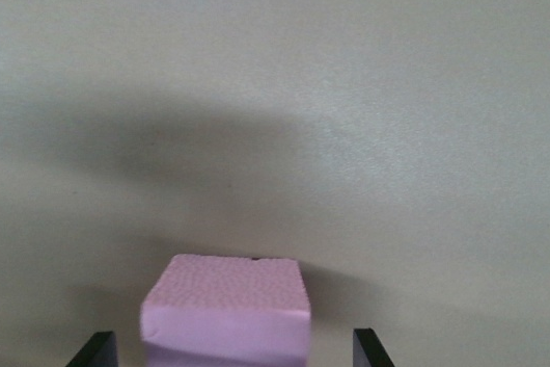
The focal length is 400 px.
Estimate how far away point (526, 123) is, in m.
0.188
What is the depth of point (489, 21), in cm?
18.2
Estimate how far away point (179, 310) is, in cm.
14.0
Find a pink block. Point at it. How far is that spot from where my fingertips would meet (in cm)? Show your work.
Where the fingertips would meet: pixel (236, 335), depth: about 16.4 cm
Pink block: pixel (224, 319), depth: about 14.0 cm
Ahead = object depth - fingertip depth = 14.0 - 16.4 = -2.4 cm
Right of the fingertips: about -0.3 cm
Down from the fingertips: about -1.4 cm
Distance = sqrt(ahead^2 + right^2 + down^2) = sqrt((-2.4)^2 + (-0.3)^2 + (-1.4)^2) = 2.8 cm
